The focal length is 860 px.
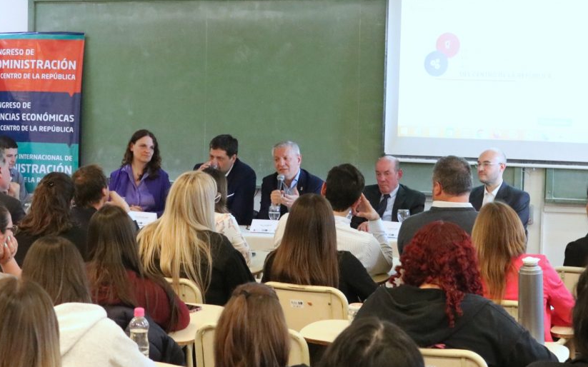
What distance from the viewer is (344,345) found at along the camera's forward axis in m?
1.58

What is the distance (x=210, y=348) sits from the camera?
3284 millimetres

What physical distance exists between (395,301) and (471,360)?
335 millimetres

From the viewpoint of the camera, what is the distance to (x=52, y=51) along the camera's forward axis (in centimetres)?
797

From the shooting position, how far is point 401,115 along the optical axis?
7.31 meters

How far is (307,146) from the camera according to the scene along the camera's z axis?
7587 millimetres

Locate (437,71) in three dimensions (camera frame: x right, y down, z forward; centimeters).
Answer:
(119, -93, 718)

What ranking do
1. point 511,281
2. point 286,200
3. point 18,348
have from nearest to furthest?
point 18,348
point 511,281
point 286,200

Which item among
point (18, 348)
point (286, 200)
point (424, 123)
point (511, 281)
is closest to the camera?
point (18, 348)

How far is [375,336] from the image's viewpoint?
158 centimetres

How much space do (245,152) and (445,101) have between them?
1.81m

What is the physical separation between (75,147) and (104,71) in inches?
29.6

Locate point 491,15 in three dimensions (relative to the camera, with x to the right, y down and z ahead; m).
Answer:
(1.60, -1.36, 7.04)

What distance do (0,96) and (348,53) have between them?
3.33 meters

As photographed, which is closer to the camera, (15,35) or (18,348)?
(18,348)

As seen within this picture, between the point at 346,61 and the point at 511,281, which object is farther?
the point at 346,61

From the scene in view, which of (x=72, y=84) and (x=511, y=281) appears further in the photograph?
(x=72, y=84)

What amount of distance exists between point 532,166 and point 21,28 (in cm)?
484

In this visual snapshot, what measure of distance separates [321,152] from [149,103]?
1664 mm

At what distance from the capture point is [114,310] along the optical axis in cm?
311

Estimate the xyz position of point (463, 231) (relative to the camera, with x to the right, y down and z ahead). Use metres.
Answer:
(0.57, 0.16, 2.89)

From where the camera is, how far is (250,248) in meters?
5.61

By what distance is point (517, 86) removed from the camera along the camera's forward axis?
7.06 meters
